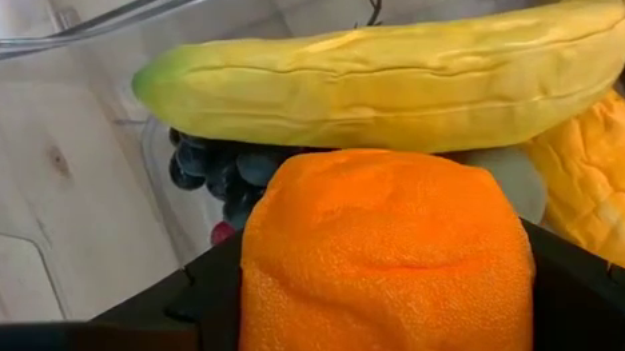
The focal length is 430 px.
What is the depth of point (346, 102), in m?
0.127
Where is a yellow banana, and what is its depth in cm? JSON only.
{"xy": [391, 76], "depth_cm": 12.5}
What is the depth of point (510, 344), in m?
0.077
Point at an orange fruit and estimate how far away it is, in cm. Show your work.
Position in the image: (385, 284)
Endpoints: (241, 276), (533, 276)
Size in pixels = 533 - 241 = 292 px
Actual size ≈ 5.3 cm
Distance from the camera = focal length * actual size / size in pixels = 430 * 5.3 / 292 = 7.8 cm
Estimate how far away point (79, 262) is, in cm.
23.9
